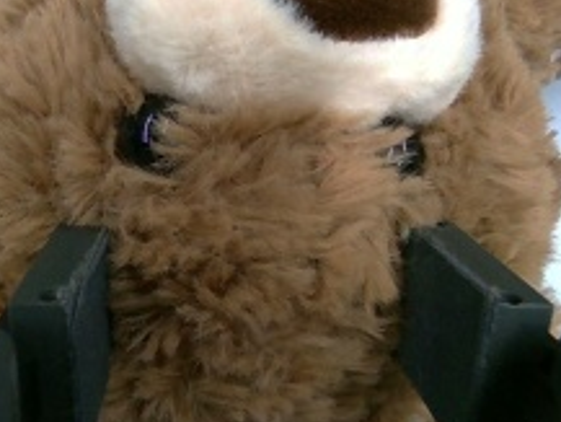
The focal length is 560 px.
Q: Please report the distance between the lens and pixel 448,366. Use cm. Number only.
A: 7.8
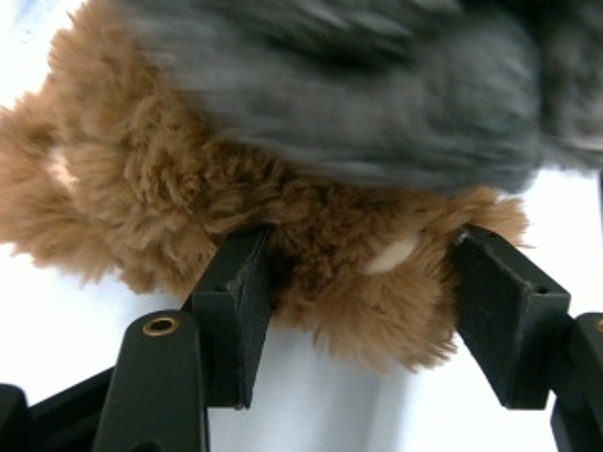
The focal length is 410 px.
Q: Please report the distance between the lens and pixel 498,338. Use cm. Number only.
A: 7.4
